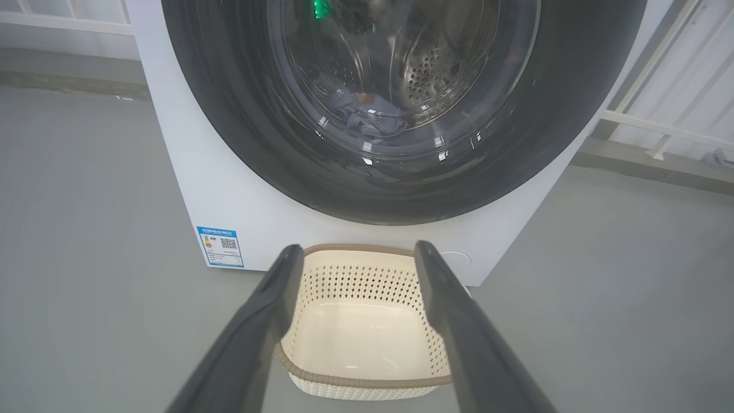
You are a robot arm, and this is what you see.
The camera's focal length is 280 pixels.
Along the viewing axis, pixel <81, 38> lies beyond pixel <671, 363> by 40.2 centimetres.
The camera sees pixel <613, 39> at a depth of 26.9 centimetres.
Going straight from pixel <561, 24> to pixel <81, 38> covers 145.8 centimetres.
From pixel <82, 330> to pixel <671, 363> it is 110.8 centimetres.
